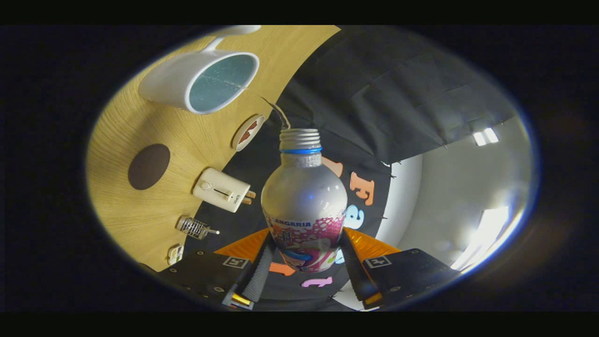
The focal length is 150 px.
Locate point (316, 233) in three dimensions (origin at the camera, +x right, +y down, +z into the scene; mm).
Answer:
(9, 47, 101)

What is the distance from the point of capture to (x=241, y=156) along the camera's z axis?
79.1 cm

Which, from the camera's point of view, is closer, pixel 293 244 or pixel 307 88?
pixel 293 244

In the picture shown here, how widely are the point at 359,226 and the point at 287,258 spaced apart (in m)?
1.04

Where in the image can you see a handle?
(237, 30)

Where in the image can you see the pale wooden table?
(135, 140)

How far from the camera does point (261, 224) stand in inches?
31.36

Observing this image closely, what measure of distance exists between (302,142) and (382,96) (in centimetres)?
81.7

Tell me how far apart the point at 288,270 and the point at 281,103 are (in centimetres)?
115.8

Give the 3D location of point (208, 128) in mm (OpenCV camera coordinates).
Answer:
(-232, -128, 305)

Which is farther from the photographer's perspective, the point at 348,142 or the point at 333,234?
the point at 348,142

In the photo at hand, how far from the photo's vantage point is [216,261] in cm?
6.8

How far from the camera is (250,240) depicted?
0.11 meters

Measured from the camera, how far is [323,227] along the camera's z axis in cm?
10.0

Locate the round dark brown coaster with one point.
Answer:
(149, 166)

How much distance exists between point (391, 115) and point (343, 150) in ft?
1.42

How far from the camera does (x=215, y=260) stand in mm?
69

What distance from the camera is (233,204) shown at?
47.1 cm

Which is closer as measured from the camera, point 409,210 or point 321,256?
point 321,256

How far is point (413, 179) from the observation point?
1511mm
